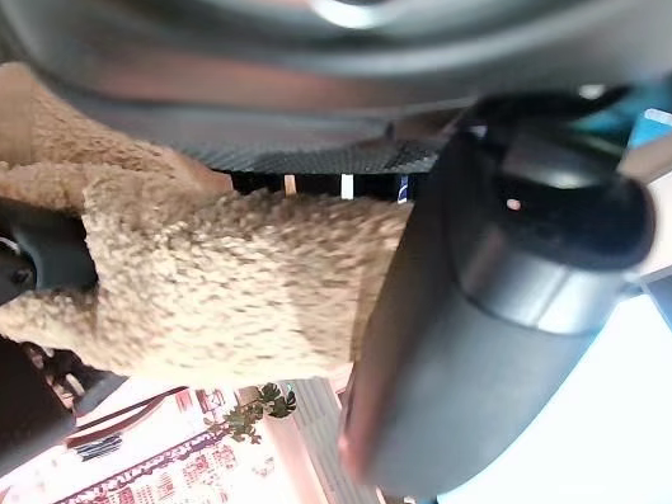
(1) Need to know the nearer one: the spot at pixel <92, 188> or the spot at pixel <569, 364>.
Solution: the spot at pixel <569, 364>
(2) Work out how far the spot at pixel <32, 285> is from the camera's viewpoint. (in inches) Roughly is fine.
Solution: 4 inches
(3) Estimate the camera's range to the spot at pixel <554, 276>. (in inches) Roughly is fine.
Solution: 2 inches
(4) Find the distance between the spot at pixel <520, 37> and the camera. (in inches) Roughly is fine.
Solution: 2 inches
